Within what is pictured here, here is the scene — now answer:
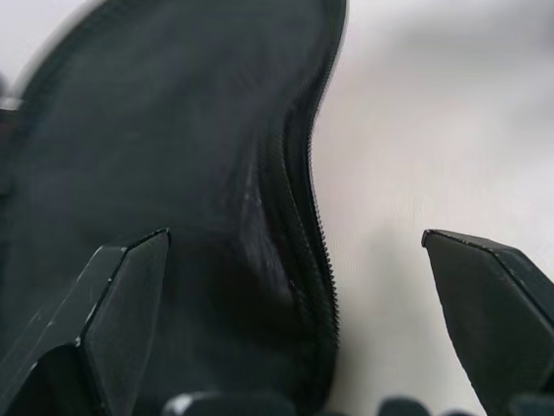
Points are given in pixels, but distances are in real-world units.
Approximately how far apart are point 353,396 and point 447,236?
52 mm

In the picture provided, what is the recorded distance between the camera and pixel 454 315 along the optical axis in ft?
0.295

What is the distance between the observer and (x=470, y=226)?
150 mm

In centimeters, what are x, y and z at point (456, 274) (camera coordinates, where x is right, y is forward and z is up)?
(4.1, 9.1, -1.5)

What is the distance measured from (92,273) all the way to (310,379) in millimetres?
70

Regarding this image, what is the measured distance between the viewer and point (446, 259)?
0.097 metres

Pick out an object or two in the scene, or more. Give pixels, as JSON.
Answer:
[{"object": "case", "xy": [177, 169]}]

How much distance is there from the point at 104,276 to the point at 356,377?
77 mm

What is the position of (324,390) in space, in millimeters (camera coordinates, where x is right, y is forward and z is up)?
(14, 112, -53)

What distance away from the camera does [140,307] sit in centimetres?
7.9

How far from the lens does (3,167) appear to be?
18.9cm

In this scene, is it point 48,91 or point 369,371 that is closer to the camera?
point 369,371

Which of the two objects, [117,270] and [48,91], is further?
[48,91]

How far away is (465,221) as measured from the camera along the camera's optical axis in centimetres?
15.2

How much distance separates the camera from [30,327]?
59 mm

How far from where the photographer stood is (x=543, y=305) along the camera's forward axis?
0.065 meters

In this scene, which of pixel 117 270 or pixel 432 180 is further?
pixel 432 180
